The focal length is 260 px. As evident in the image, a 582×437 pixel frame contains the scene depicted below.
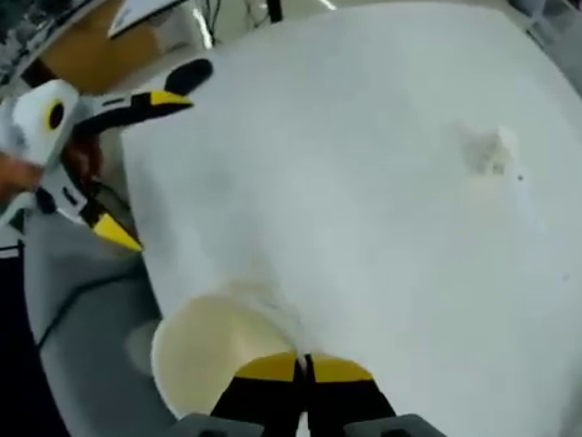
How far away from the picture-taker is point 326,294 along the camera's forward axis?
30.5 cm

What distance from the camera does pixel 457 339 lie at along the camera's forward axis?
10.68 inches

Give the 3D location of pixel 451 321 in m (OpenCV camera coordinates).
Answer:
(0.207, 0.130, 0.279)

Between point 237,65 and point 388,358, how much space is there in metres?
0.520

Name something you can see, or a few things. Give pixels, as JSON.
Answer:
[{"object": "held cup", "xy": [215, 352]}]

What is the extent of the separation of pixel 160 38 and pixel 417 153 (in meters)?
1.773

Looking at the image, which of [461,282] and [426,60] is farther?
[426,60]

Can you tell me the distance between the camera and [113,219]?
0.665 ft

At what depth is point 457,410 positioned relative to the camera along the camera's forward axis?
240 millimetres

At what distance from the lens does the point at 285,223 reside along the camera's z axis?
333mm

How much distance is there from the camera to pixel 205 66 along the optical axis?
0.411 metres

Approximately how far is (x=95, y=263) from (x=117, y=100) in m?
0.212

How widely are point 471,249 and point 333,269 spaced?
196 mm

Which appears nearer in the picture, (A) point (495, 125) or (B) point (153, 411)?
(B) point (153, 411)

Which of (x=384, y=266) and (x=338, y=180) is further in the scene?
(x=338, y=180)

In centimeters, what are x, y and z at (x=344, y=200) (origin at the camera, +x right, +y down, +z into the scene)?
(6.8, -2.3, 33.5)

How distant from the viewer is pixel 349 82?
1.280 ft

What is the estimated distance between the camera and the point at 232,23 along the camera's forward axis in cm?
122.7
